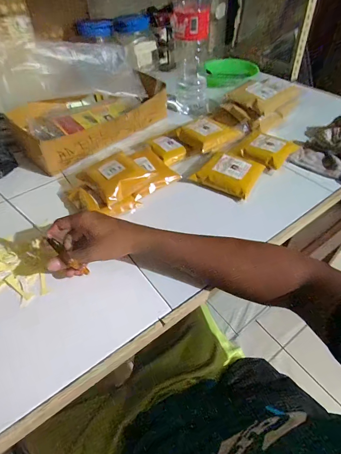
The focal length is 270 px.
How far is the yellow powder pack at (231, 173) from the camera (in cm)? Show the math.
Edges: (188, 180), (264, 166)
True size ≈ 16.2 cm
Size in pixels = √((264 − 188)² + (180 − 166)²) = 77 px
Depth = focal length × true size / size in pixels = 270 × 16.2 / 77 = 56.8 cm
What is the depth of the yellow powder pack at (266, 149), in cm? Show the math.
Edges: (248, 137), (288, 157)
True size ≈ 10.1 cm
Size in pixels = √((288 − 248)² + (157 − 137)²) = 45 px
Depth = focal length × true size / size in pixels = 270 × 10.1 / 45 = 60.6 cm
